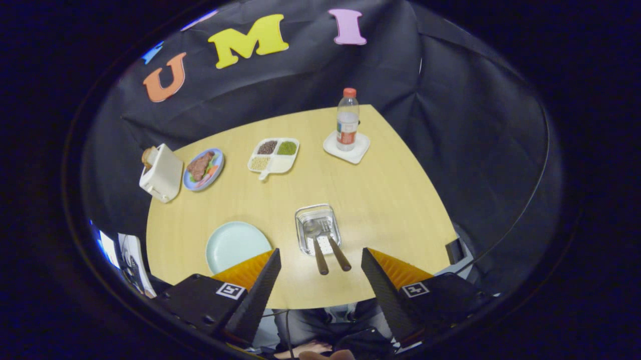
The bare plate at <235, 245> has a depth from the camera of 34.0 centimetres.
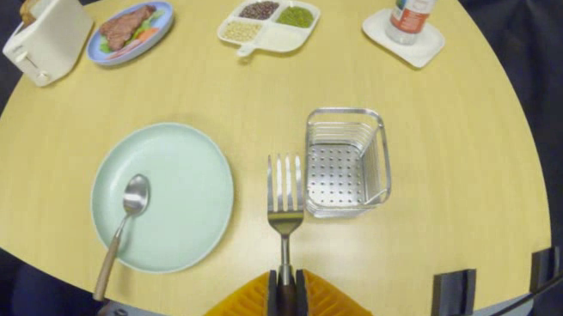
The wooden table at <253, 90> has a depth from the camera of 39.2 centimetres.
